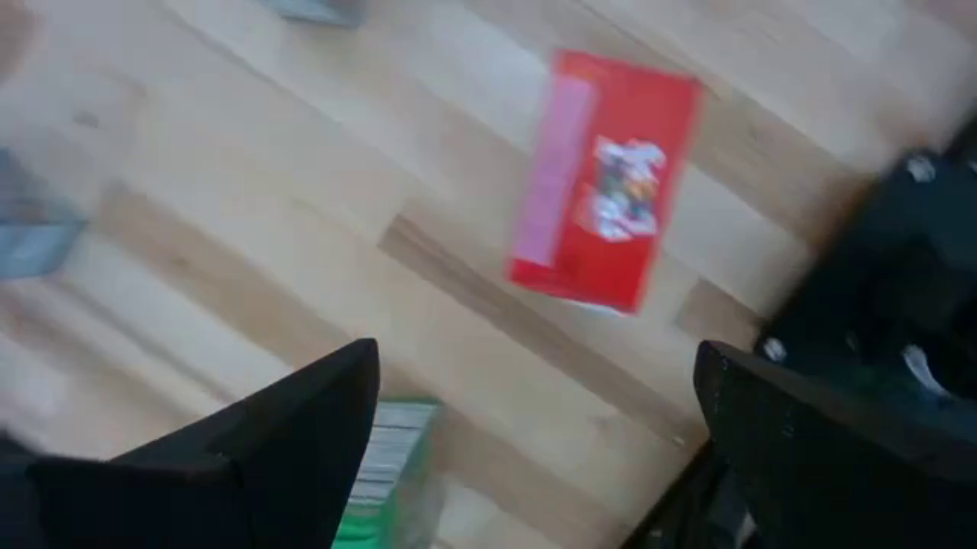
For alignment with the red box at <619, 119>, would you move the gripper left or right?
right
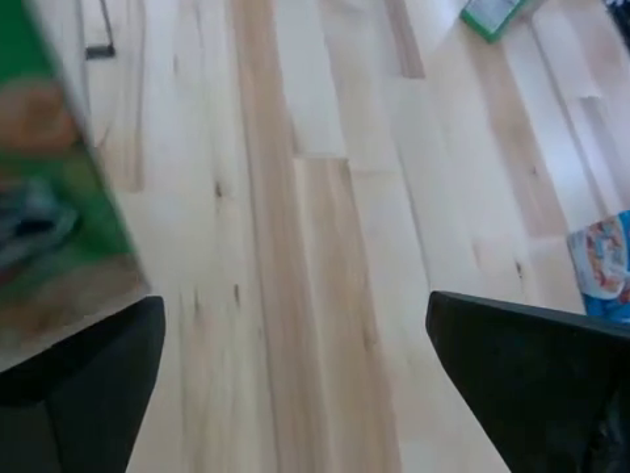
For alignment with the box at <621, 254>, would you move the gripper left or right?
right
